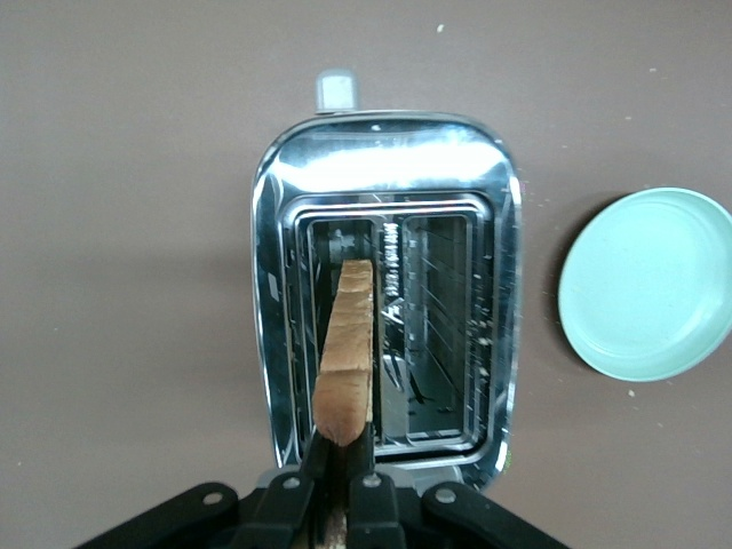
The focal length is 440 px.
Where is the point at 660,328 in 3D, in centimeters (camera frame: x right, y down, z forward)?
(30.9, 5.3, 46.7)

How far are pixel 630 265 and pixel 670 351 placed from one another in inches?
4.21

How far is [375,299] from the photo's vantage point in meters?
0.251

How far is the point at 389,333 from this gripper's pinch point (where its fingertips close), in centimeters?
9.9

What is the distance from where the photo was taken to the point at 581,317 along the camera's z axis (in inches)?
17.93

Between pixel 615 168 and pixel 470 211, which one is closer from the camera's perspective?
pixel 470 211

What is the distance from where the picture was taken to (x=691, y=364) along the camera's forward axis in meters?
0.458

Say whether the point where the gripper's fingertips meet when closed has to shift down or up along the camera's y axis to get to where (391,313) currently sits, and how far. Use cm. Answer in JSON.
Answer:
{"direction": "up", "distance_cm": 4.2}

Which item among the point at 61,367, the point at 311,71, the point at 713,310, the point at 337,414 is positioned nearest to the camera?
the point at 337,414

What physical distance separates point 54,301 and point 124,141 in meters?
0.164

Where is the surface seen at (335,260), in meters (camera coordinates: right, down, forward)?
(-0.019, -0.011, 0.249)

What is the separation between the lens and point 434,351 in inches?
11.00

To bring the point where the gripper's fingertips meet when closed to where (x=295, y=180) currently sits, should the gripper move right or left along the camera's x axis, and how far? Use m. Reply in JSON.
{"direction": "left", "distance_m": 0.028}

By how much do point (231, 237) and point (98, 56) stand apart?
18.5 centimetres

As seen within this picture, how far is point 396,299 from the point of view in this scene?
25.2 centimetres

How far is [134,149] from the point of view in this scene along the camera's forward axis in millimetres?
390

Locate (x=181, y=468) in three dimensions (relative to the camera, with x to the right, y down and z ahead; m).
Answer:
(-0.196, 0.196, 0.456)

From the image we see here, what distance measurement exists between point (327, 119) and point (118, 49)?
262mm

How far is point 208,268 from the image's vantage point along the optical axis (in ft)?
1.367

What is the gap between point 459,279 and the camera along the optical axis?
260mm

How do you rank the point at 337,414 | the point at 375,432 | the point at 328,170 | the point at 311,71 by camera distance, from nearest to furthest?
the point at 337,414 → the point at 328,170 → the point at 375,432 → the point at 311,71

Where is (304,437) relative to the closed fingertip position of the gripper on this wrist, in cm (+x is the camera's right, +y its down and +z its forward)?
(-2.8, 3.2, 9.7)

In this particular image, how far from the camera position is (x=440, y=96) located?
406 mm

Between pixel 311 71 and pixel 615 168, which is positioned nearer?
pixel 311 71

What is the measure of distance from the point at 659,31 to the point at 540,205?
0.192 meters

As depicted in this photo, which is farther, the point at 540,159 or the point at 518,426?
the point at 518,426

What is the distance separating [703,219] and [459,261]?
1.108 feet
